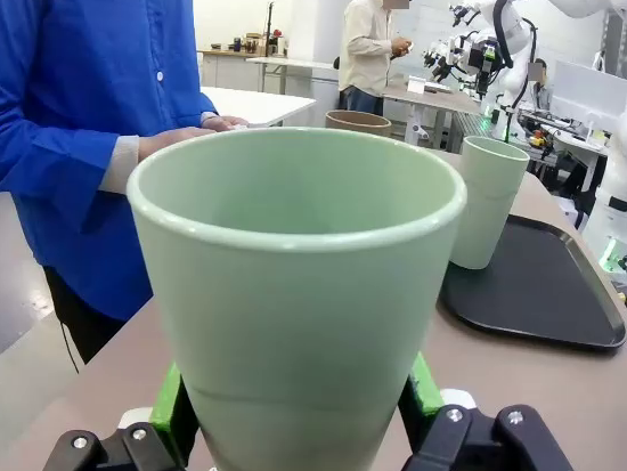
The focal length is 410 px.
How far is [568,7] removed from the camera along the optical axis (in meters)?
0.778

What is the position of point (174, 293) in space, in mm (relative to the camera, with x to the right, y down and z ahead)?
(-26, 11, 75)

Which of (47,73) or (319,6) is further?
(319,6)

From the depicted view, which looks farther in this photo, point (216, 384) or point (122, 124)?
point (122, 124)

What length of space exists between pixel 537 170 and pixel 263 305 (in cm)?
258.2

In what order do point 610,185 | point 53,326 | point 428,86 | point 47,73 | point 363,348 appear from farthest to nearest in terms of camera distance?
1. point 428,86
2. point 53,326
3. point 610,185
4. point 47,73
5. point 363,348

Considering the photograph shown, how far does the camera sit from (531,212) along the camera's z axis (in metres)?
0.743

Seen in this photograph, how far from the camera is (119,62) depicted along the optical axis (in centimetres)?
45.2

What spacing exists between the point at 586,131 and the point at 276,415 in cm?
281.0

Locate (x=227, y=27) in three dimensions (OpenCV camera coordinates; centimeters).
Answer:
(-94.7, -230.7, 413.6)

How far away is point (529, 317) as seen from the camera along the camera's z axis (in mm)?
439

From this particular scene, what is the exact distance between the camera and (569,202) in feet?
7.136

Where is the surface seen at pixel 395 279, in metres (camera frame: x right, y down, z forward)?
(0.014, 0.008, 0.070)

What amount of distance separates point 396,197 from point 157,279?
67 mm

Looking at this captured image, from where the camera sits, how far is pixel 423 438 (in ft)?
0.289

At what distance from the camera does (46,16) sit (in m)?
0.373

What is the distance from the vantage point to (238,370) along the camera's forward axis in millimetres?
78

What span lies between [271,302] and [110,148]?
46.7cm

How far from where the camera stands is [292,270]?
64mm

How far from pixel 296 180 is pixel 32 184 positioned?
429mm

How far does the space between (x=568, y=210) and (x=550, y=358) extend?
2055 millimetres

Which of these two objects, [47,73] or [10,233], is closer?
[47,73]

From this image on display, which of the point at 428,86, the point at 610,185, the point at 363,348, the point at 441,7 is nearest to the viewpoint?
the point at 363,348
